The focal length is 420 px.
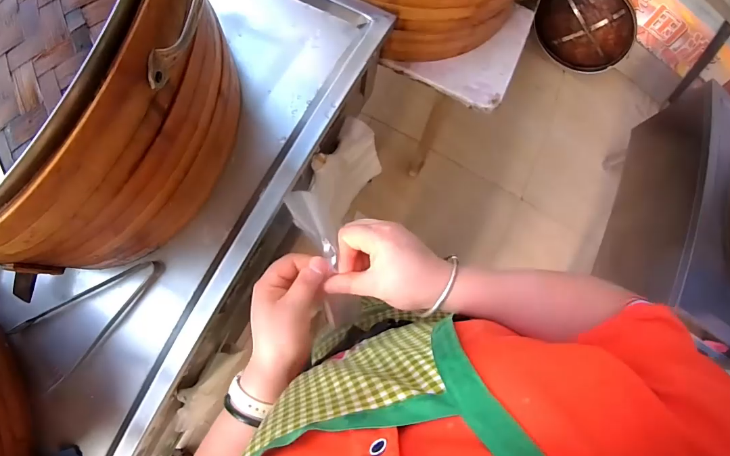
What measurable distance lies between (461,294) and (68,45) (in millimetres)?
371

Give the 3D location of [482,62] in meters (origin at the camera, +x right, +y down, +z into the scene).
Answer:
(0.207, -0.278, 0.652)

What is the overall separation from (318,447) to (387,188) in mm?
1176

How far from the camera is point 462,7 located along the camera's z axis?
51.6 cm

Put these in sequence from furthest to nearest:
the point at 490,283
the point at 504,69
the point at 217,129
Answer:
the point at 504,69
the point at 217,129
the point at 490,283

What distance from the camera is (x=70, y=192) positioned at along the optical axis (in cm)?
23.8

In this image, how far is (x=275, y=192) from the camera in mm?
469

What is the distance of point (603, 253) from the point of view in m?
1.098

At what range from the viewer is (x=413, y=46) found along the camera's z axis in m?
0.613

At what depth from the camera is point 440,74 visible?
0.645m

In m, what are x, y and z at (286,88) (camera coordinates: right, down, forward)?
(-0.101, -0.180, 0.510)

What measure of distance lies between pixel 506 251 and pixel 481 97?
851 mm

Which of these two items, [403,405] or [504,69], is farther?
[504,69]

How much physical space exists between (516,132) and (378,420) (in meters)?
1.382

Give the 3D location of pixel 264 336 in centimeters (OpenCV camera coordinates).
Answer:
(-8.6, 9.6, 34.8)

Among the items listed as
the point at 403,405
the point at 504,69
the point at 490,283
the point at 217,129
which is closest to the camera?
the point at 403,405

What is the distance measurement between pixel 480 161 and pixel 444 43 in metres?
0.842

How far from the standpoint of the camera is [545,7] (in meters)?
1.292

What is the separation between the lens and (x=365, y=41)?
19.56 inches

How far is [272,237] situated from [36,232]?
1.307ft

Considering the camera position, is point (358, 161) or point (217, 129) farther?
point (358, 161)

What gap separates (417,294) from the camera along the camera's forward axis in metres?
0.352
